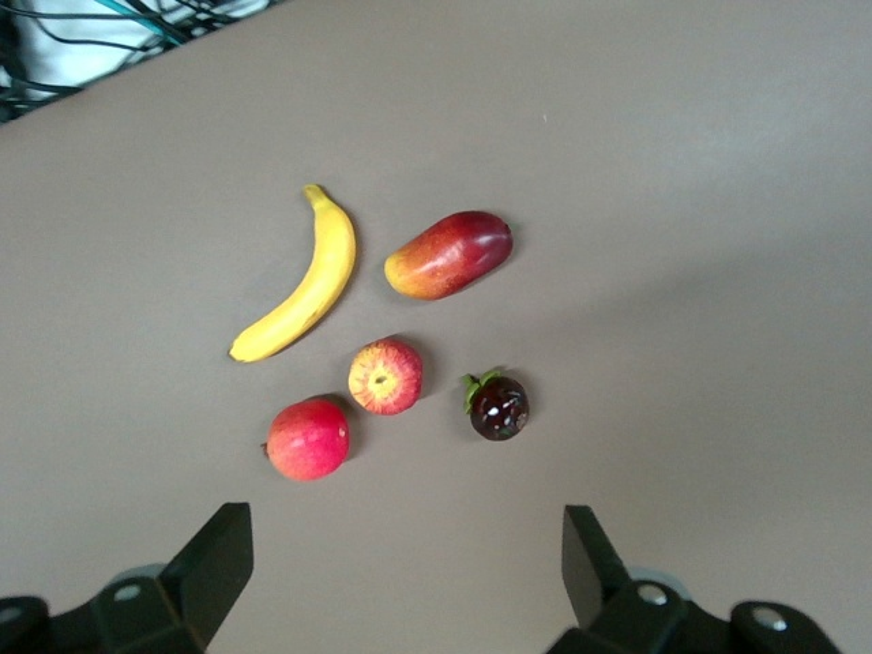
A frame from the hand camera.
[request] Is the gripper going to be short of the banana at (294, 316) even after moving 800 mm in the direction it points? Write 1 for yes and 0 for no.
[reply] 0
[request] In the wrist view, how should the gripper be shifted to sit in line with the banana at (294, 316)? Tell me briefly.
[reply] Go 129 mm left and 47 mm up.
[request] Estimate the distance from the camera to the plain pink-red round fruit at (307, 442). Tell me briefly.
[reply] Close to 488 mm.
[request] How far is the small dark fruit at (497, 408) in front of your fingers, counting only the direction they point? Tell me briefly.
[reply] Looks like 323 mm.
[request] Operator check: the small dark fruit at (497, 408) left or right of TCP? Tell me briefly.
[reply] Pretty sure it's right.
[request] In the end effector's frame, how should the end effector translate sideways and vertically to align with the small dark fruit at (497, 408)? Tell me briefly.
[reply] It's 63 mm right and 36 mm down.
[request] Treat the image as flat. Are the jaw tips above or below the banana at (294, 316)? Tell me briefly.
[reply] The jaw tips appear below the banana at (294, 316) in the image.
